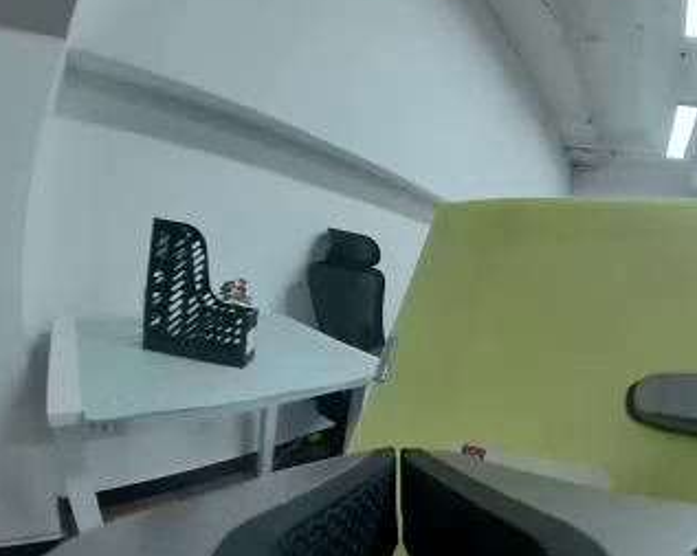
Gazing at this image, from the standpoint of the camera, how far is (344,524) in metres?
0.074

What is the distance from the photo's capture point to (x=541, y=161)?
10.529ft

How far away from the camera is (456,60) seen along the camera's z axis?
181.4 cm

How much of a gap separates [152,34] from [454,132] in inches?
65.70

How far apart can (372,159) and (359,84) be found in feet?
1.107

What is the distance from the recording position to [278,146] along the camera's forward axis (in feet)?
4.290

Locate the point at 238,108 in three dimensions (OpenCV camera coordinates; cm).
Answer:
(-38.4, -57.1, 105.4)

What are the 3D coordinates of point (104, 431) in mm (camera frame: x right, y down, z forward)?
(-397, 240, 454)

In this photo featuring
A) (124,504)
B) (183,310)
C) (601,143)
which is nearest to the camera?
(183,310)

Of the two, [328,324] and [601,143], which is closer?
[328,324]

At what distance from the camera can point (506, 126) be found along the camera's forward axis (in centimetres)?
243.5

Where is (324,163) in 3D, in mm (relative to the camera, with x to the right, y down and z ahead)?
(-117, -521, 1479)

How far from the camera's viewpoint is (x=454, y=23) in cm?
173.9

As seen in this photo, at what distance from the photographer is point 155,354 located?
73.4 cm

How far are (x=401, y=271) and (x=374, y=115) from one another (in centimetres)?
93.0

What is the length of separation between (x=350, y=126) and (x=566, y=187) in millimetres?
4266

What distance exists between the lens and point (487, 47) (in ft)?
6.700

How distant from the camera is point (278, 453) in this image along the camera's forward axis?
155.9 cm

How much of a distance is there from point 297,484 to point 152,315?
2.624ft

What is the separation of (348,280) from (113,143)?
1.076 m

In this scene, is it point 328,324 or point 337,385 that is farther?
point 328,324

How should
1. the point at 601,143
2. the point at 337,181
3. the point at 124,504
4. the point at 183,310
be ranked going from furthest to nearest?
the point at 601,143 → the point at 337,181 → the point at 124,504 → the point at 183,310

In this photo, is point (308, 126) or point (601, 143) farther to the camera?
point (601, 143)
